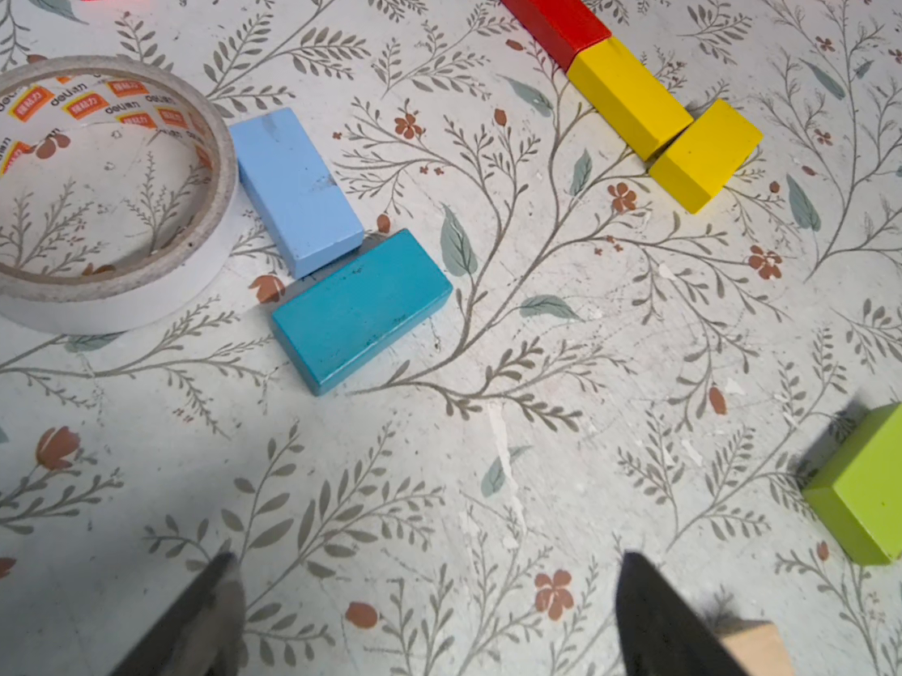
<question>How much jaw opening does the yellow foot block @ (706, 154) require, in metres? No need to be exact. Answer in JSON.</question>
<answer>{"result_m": 0.03}</answer>
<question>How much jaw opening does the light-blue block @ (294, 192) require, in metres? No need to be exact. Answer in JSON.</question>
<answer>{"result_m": 0.03}</answer>
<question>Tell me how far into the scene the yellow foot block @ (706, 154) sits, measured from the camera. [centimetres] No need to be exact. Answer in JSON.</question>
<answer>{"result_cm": 26}</answer>
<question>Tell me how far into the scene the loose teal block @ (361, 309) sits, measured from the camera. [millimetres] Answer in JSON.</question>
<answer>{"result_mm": 189}</answer>
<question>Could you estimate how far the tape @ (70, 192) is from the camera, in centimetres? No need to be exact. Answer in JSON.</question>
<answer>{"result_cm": 20}</answer>
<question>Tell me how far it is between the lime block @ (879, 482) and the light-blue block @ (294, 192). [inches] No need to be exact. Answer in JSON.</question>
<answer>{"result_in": 10}</answer>
